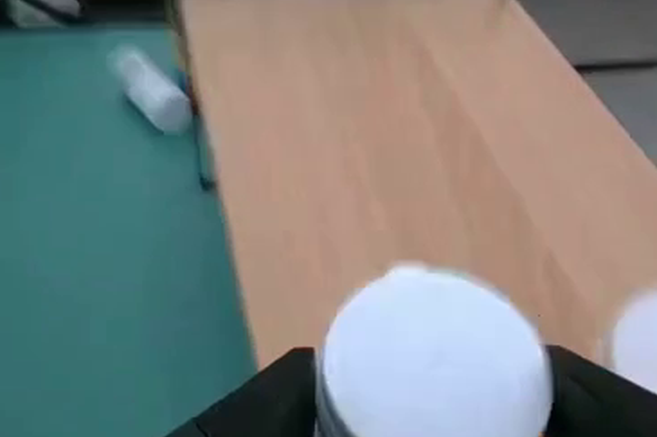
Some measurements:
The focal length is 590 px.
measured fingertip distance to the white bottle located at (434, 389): 1.7 cm
